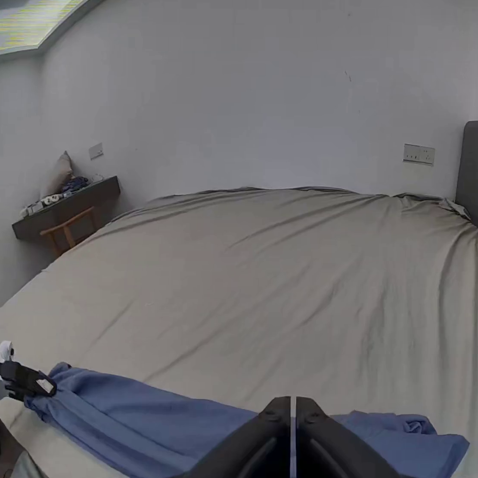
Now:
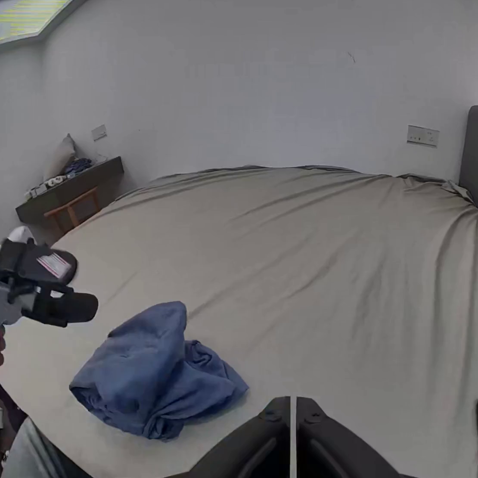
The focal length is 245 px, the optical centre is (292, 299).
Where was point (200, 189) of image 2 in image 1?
[197, 211]
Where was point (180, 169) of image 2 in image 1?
[178, 190]
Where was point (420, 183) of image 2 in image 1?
[417, 202]
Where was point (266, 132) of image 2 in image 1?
[264, 153]
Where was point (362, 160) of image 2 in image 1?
[359, 180]
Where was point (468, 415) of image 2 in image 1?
[476, 444]
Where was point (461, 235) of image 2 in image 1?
[461, 255]
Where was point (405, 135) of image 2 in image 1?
[401, 154]
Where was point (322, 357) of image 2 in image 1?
[330, 391]
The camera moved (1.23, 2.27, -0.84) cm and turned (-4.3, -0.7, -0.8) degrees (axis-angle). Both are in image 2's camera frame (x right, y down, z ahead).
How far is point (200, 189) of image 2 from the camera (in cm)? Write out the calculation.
Same point in image 1: (197, 211)
Lens distortion: too large to triangulate
Estimated depth ≈ 104.3 cm
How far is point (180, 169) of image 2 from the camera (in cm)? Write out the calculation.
Same point in image 1: (178, 190)
Lens distortion: too large to triangulate
Estimated depth ≈ 137.9 cm
